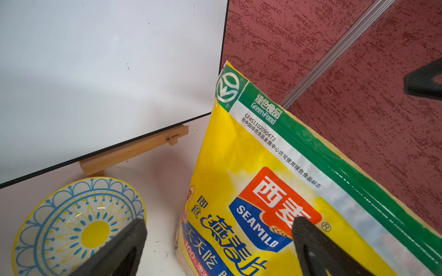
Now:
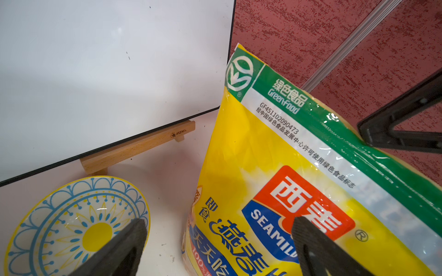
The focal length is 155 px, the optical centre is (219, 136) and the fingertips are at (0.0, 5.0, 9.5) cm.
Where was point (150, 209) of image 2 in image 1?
[146, 208]
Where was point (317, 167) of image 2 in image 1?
[290, 169]
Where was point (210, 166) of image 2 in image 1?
[201, 168]
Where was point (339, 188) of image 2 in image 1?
[308, 187]
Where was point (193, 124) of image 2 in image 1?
[186, 129]
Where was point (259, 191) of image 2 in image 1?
[243, 189]
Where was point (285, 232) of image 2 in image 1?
[264, 225]
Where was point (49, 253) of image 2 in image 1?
[51, 249]
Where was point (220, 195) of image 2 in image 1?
[210, 193]
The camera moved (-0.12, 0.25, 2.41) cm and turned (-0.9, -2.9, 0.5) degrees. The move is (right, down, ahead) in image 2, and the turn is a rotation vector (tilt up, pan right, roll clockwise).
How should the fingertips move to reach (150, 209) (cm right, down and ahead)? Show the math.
In image 1: (146, 208)
Lens distortion: small
Corrected for the turn = (146, 208) rotated by (0.9, 2.9, -0.5) degrees = (156, 204)
Parallax in x = 156 - 150 = 6 px, too small to triangulate
Depth by eye ≈ 25.8 cm
Right of the camera ≈ -11.5 cm
Down from the camera ≈ 11.4 cm
Offset = (right, down, depth) - fingertips = (-11.5, 11.4, 25.8) - (0.0, 5.0, 9.5) = (-11.5, 6.4, 16.3) cm
Between the fingers? no
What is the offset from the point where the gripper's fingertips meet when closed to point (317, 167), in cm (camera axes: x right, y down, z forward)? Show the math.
In image 1: (290, 169)
Lens distortion: small
Corrected for the turn = (290, 169) rotated by (0.9, 2.9, -0.5) degrees = (300, 167)
Parallax in x = 300 - 317 = -17 px
Pixels from centre = 300 - 219 = 81 px
Depth = (focal length × move right - pixels from centre × move ahead) / parallax = (155 × (-0.12) - 81 × 2.41) / (-17) = (-18.6 - 195.21) / (-17) = -213.81 / (-17) = 12.6 cm
Right of the camera = (x - centre x) × depth / focal length = (317 - 219) × 12.6 / 155 = 8.0 cm
Down from the camera = (y - centre y) × depth / focal length = (167 - 136) × 12.6 / 155 = 2.5 cm
Offset = (right, down, depth) - fingertips = (8.0, 2.5, 12.6) - (0.0, 5.0, 9.5) = (8.0, -2.5, 3.1) cm
Between the fingers? no
